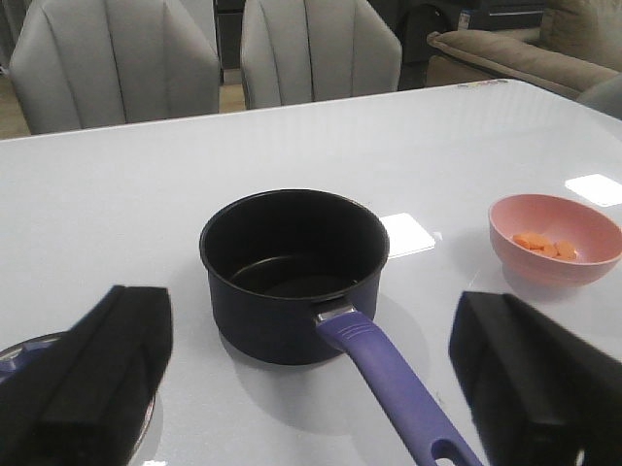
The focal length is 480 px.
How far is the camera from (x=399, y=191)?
675 millimetres

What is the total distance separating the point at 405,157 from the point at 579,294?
1.132 ft

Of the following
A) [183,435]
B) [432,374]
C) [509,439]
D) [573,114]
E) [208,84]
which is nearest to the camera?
[509,439]

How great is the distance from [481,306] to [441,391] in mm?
335

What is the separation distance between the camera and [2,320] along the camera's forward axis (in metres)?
0.45

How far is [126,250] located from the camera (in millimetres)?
548

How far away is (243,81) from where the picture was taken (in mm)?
1234

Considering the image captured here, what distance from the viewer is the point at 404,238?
1.888 feet

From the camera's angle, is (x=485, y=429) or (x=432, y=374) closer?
(x=485, y=429)

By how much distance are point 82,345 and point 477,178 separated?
2.303 ft

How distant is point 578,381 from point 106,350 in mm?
76

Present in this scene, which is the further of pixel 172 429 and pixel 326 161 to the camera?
pixel 326 161

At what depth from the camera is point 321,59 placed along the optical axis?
1380mm

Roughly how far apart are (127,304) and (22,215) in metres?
0.61

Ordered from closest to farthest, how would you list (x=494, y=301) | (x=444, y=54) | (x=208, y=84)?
(x=494, y=301) → (x=208, y=84) → (x=444, y=54)

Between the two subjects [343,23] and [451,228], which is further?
[343,23]

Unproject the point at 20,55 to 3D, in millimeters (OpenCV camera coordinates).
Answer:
(-636, -340, 1050)

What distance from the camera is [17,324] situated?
0.45m

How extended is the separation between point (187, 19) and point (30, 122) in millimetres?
445

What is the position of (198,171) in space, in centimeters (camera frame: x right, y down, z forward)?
(-17.0, -6.0, 71.8)

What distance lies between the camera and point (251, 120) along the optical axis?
2.931ft

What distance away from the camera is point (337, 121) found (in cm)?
89.7

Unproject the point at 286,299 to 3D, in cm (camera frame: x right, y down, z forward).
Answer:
(-1.9, 6.7, 36.1)
